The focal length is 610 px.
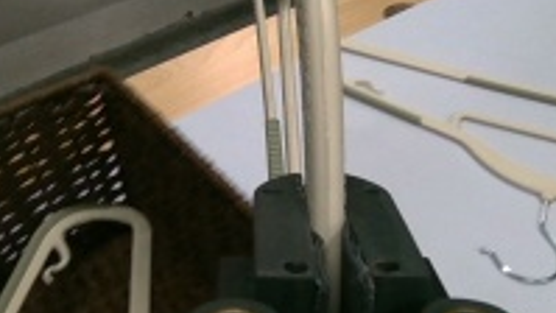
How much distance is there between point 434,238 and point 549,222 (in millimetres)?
84

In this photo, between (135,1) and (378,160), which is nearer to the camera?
(378,160)

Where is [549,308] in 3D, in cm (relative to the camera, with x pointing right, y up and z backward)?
(16.6, -9.3, -37.1)

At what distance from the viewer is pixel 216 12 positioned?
1.73 metres

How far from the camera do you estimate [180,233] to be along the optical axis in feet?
1.13

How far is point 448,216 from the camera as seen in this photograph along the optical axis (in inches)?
16.64

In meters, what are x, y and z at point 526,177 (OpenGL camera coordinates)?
(0.181, -0.016, -0.449)

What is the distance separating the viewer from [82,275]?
0.37m

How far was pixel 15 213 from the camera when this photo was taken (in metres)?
0.34

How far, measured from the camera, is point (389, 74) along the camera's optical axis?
53.8cm

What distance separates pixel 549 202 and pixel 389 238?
1.277ft

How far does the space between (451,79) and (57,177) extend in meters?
0.34

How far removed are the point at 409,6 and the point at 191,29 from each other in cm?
109.6

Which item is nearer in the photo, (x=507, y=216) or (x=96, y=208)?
(x=96, y=208)

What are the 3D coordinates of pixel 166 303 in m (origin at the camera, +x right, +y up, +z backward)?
(-0.066, -0.087, -0.353)

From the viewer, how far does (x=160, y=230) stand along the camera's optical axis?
1.218 feet

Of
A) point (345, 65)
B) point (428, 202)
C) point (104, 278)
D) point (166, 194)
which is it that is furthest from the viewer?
point (345, 65)

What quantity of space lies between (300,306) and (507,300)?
13.17 inches

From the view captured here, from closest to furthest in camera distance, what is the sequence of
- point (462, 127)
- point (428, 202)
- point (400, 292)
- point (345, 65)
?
point (400, 292) → point (428, 202) → point (462, 127) → point (345, 65)

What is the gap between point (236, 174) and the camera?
445 mm

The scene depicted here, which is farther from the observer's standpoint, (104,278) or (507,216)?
(507,216)

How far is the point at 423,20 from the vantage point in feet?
1.97
